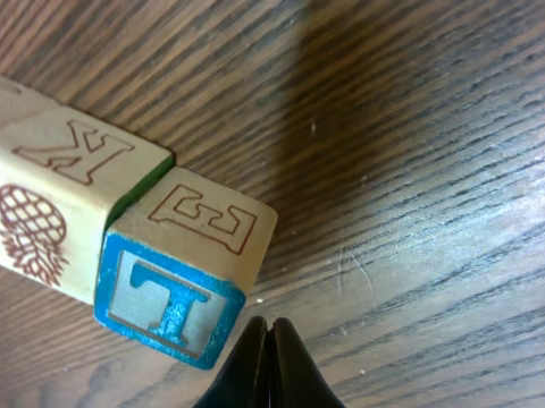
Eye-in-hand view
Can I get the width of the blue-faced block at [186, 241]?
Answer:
about 0.031 m
